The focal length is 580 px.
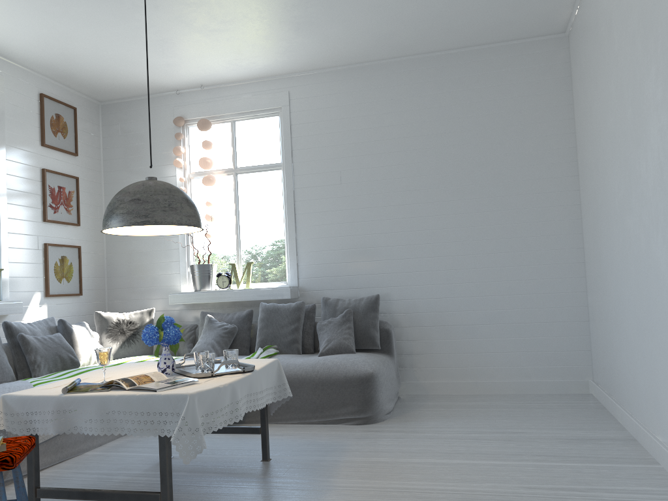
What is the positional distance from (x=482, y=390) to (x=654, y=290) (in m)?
2.81

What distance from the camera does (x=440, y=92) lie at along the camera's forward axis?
6277mm

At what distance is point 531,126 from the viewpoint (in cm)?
603

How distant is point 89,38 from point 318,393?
13.0ft

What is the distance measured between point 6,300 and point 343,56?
168 inches

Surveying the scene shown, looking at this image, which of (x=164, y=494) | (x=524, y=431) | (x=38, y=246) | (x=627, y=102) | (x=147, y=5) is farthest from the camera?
(x=38, y=246)

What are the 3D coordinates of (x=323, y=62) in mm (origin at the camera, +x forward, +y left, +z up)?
(6394, 112, 2197)

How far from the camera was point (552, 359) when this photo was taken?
5906 millimetres

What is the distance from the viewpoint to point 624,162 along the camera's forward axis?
4.04 metres

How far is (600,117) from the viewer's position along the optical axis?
4.71 m

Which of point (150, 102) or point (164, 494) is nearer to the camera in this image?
point (164, 494)

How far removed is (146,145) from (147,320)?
2.19 m

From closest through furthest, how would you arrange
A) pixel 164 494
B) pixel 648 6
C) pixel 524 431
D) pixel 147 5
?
pixel 164 494, pixel 648 6, pixel 524 431, pixel 147 5

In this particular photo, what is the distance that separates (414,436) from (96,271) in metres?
4.53

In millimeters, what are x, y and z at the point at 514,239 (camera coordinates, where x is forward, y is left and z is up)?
(6034, -1882, 222)

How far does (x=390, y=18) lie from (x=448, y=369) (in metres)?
3.57

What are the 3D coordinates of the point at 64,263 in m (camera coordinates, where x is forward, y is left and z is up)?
(6.49, 3.03, -0.03)

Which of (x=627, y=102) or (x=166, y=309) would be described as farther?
(x=166, y=309)

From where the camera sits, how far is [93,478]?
385 cm

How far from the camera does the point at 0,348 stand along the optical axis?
4952 mm

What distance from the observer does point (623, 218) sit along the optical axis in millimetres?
4176

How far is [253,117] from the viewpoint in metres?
6.86

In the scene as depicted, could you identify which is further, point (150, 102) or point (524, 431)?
point (150, 102)
